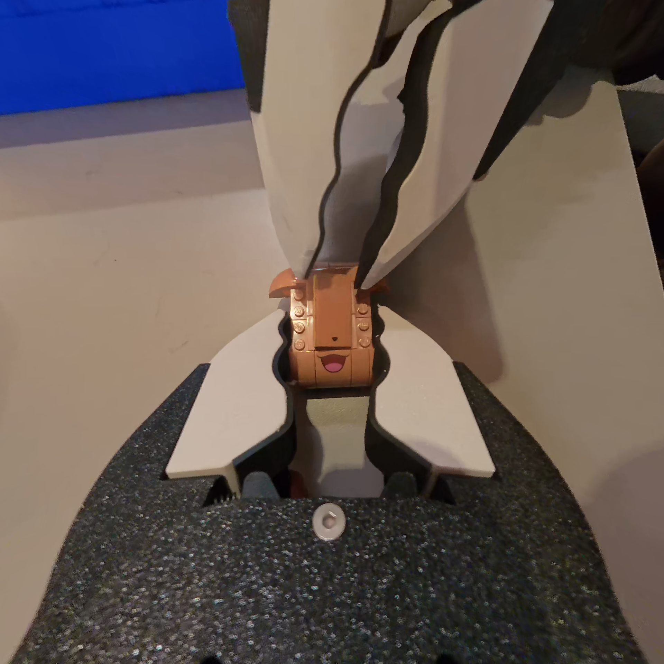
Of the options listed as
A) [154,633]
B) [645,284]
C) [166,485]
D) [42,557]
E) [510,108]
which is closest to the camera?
[154,633]

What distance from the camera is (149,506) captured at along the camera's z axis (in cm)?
5.6

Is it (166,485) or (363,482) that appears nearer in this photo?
(166,485)

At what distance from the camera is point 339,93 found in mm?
74

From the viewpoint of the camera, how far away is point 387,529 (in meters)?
0.05

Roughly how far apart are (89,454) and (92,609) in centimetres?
13.7

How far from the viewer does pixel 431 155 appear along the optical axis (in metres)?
0.09

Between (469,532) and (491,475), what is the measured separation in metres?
0.02

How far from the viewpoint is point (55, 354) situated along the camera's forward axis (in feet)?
0.51

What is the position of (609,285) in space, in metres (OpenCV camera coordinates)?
(0.163, -0.027, 0.164)

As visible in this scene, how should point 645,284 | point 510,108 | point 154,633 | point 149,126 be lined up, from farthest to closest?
point 149,126
point 645,284
point 510,108
point 154,633

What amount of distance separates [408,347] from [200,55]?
0.24 m

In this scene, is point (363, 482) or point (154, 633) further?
point (363, 482)

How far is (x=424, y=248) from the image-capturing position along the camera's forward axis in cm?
17.2

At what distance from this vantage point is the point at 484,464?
63 millimetres

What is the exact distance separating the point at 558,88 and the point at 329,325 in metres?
0.26

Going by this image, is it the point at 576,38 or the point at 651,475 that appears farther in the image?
the point at 651,475

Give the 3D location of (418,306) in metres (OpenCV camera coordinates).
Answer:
(0.050, -0.015, 0.162)

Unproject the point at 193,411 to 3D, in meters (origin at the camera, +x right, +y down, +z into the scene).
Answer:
(-0.038, 0.022, 0.076)

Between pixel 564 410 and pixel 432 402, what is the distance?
117mm

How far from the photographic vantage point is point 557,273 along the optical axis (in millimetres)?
167

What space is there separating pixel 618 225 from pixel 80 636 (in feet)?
0.91

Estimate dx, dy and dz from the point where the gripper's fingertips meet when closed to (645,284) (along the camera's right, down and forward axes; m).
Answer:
(0.185, -0.019, 0.020)

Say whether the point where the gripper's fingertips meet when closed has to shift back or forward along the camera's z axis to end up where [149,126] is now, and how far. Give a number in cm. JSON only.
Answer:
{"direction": "forward", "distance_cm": 5.7}

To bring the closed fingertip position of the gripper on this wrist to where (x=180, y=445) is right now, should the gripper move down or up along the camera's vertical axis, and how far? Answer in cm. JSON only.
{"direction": "down", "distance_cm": 3.7}

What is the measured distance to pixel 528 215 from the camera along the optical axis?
178 mm

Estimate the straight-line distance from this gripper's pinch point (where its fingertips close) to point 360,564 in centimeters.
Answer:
11.0
